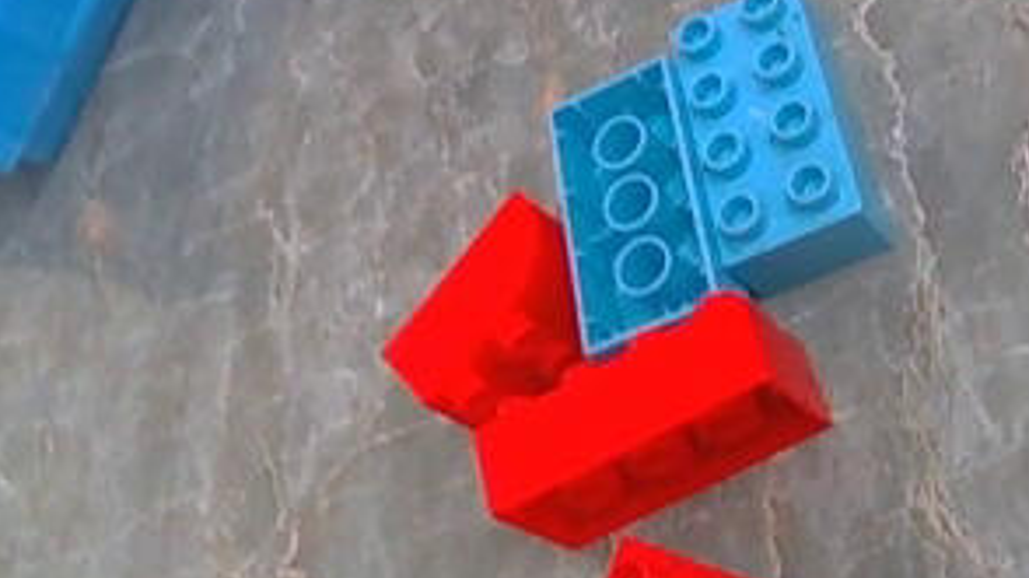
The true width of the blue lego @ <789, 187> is 3 centimeters.
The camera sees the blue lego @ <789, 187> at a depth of 28 centimeters.
